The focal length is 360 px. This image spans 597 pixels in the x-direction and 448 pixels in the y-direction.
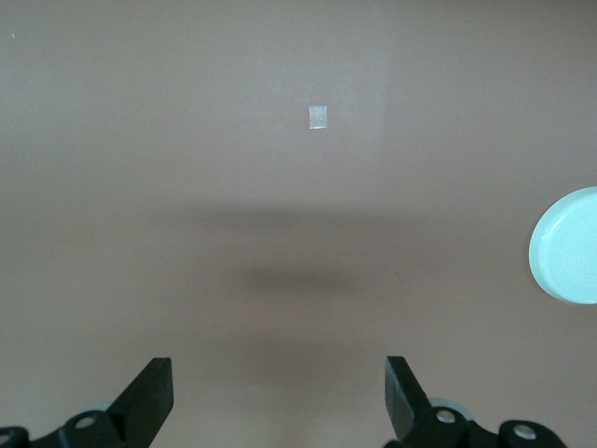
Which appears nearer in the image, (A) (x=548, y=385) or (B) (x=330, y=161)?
(B) (x=330, y=161)

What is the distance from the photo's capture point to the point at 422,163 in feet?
1.676

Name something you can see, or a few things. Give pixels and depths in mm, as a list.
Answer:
- pale tape square [318,117]: 501 mm

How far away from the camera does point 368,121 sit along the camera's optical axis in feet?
1.640

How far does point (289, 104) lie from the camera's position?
498mm

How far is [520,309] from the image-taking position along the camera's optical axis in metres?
0.556

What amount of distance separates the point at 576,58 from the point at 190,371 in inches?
28.52

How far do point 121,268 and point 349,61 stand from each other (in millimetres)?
452

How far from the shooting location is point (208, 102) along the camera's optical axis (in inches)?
19.67

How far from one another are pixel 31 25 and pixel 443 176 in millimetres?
600

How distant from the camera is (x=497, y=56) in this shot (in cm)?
47.8

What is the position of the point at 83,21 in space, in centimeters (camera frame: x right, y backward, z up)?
(-29.2, -48.0, 27.7)

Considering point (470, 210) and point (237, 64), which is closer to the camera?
point (237, 64)

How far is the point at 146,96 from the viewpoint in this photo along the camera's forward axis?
0.500m

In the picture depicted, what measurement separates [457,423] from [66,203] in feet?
1.950

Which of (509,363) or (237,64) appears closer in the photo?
(237,64)

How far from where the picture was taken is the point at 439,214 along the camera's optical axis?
526 mm

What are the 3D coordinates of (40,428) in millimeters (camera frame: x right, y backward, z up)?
(-453, -624, -349)
